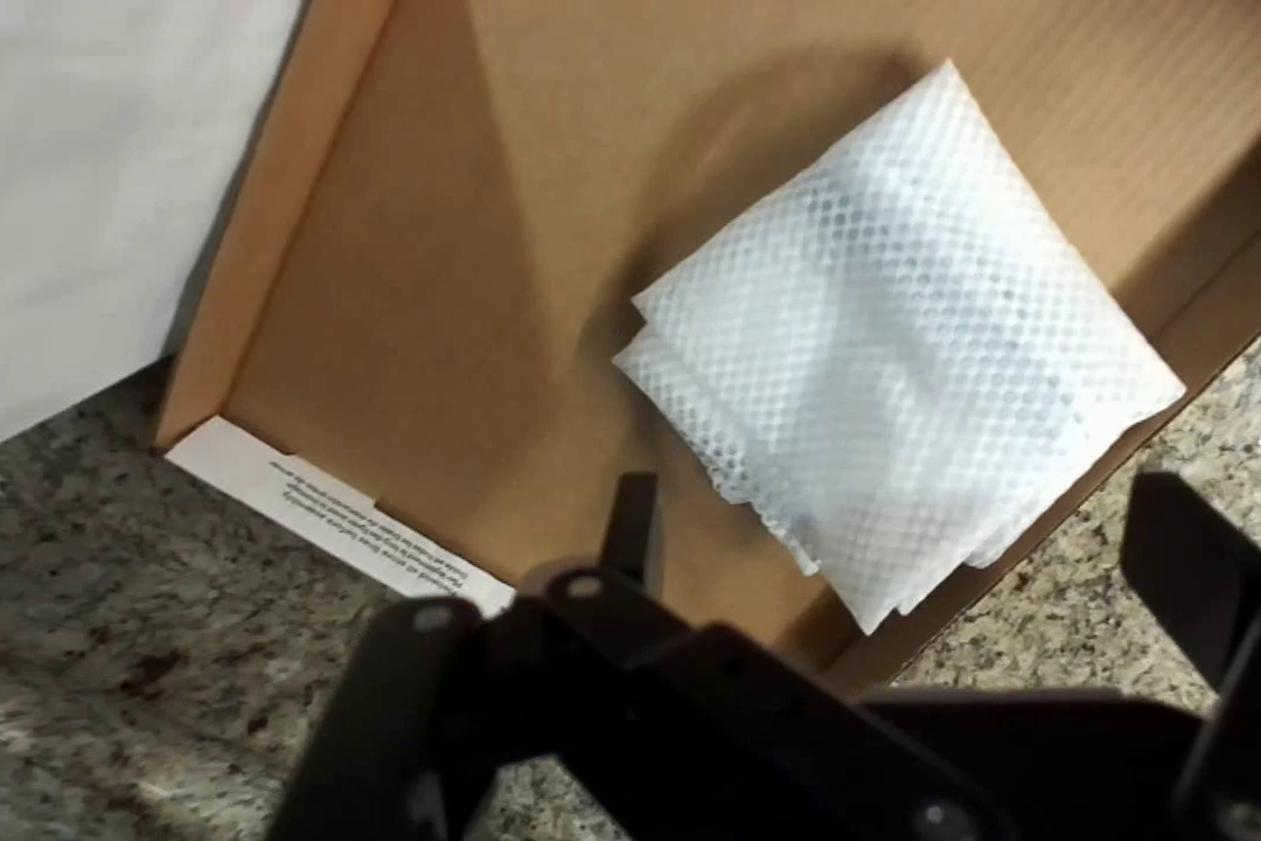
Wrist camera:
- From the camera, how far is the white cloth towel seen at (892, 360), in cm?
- The white cloth towel seen at (892, 360) sits about 31.5 cm away.
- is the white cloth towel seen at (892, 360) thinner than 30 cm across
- yes
